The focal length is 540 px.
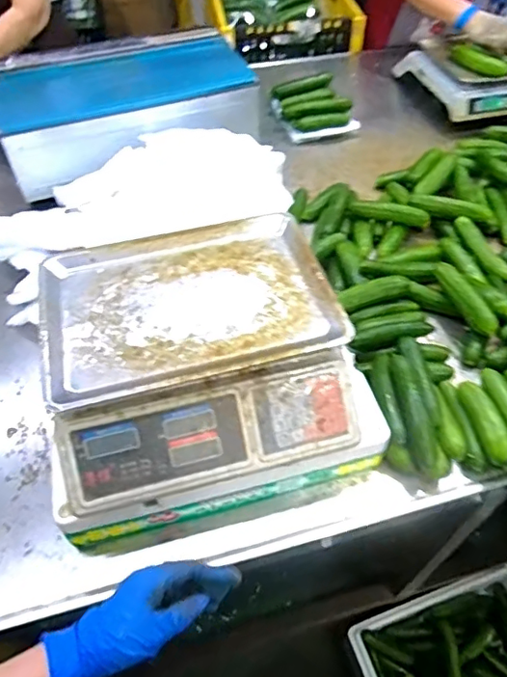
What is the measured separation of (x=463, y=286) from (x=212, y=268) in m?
0.398

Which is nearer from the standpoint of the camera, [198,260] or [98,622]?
[98,622]

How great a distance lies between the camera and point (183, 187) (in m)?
1.013

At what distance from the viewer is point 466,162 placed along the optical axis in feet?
3.737

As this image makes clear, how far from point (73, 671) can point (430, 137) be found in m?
1.255

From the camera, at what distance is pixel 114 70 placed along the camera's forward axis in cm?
112.9

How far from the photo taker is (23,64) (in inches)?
43.04

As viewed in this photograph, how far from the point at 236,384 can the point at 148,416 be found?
0.332ft

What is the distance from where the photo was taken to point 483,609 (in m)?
1.307

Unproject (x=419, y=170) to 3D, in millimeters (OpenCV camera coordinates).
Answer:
(330, -335, 1057)

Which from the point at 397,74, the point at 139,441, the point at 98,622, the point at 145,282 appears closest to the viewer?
the point at 98,622

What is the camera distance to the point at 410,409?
681 mm

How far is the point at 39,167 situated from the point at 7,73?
0.219m

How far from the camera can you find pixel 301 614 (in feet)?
4.283

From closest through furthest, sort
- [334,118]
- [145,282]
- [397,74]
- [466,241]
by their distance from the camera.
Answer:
[145,282]
[466,241]
[334,118]
[397,74]

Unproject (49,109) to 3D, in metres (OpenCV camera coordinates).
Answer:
(-0.408, -0.459, 1.067)

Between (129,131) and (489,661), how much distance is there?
1.409 meters

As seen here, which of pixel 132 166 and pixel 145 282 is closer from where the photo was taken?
pixel 145 282

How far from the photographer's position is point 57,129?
3.332 ft

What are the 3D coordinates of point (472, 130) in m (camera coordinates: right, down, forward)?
(0.535, -0.507, 1.291)

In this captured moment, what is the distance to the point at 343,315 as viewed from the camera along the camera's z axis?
0.622m

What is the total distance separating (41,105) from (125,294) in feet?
2.045
